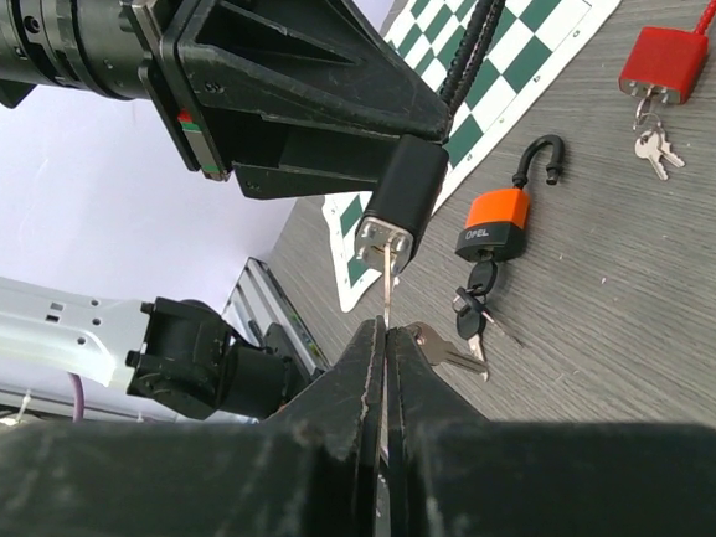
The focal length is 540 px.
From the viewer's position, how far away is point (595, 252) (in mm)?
282

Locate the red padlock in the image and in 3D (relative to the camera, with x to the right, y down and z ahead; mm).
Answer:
[662,62], at (154, -104, 260)

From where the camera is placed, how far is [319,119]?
0.556ft

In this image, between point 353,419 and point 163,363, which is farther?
point 163,363

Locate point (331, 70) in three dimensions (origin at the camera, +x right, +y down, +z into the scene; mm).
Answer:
(-8, -64, 175)

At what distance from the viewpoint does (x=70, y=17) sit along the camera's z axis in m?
0.19

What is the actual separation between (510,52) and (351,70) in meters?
0.29

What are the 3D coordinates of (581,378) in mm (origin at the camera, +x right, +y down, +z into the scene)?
(113, 56, 262)

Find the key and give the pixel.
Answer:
(385, 303)

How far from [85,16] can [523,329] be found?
10.00 inches

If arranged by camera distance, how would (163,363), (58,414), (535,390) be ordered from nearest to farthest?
(535,390), (163,363), (58,414)

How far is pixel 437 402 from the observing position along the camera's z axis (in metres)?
0.09

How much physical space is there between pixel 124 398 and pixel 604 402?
0.73 m

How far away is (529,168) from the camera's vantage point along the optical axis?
352 millimetres

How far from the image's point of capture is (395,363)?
110 millimetres

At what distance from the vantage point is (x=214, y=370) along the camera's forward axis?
1.538 ft

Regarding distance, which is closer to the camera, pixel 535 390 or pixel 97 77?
pixel 97 77

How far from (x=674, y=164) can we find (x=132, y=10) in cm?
24.6

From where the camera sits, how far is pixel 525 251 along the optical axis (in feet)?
1.07
